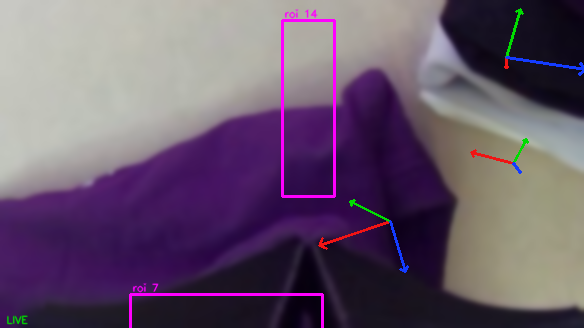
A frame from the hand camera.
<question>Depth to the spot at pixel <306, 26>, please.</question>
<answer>The camera is separated from the spot at pixel <306, 26> by 17.9 centimeters.</answer>
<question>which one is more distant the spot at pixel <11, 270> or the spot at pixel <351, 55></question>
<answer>Given the spot at pixel <11, 270> and the spot at pixel <351, 55>, the farther one from the lens is the spot at pixel <11, 270>.</answer>
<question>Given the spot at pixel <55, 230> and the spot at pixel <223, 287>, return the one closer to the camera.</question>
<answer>Weighing the spot at pixel <55, 230> against the spot at pixel <223, 287> for camera distance, the nearer is the spot at pixel <223, 287>.</answer>
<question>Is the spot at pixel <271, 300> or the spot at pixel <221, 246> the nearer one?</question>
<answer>Of the spot at pixel <271, 300> and the spot at pixel <221, 246>, the shallower in depth is the spot at pixel <271, 300>.</answer>
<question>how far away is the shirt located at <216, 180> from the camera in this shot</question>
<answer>The shirt located at <216, 180> lies at roughly 17.7 centimeters from the camera.</answer>
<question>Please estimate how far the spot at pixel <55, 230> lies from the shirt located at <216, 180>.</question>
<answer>The estimated distance from the shirt located at <216, 180> to the spot at pixel <55, 230> is 10.5 centimeters.</answer>
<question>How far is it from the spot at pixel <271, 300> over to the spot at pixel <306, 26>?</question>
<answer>Going straight from the spot at pixel <271, 300> to the spot at pixel <306, 26> covers 14.6 centimeters.</answer>
